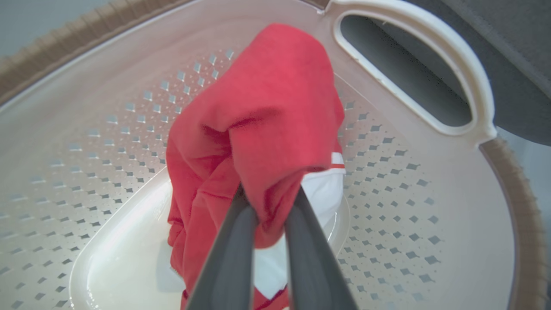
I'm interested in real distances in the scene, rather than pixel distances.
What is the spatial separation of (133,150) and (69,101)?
0.213 feet

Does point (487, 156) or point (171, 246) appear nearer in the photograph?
point (487, 156)

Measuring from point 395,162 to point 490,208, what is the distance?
58 mm

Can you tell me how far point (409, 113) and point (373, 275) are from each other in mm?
122

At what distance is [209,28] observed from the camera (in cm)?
12.6

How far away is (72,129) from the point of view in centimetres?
11.1

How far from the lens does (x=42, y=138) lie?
0.100 meters

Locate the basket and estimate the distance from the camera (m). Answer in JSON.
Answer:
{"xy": [431, 206], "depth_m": 0.137}

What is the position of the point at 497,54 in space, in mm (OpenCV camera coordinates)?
(211, -90, 187)

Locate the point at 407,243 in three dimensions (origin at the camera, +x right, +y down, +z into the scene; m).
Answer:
(0.093, 0.067, 0.146)

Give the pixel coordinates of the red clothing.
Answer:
[267,128]

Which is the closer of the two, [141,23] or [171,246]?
[141,23]

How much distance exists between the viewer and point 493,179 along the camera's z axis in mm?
106

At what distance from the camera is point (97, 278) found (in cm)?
18.0

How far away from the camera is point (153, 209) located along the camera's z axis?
0.204 meters

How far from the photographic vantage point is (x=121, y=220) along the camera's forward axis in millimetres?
193

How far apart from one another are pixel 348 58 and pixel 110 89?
0.452 ft

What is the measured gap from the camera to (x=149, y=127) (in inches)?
6.14

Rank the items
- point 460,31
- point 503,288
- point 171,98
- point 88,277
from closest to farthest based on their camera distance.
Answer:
1. point 503,288
2. point 171,98
3. point 88,277
4. point 460,31
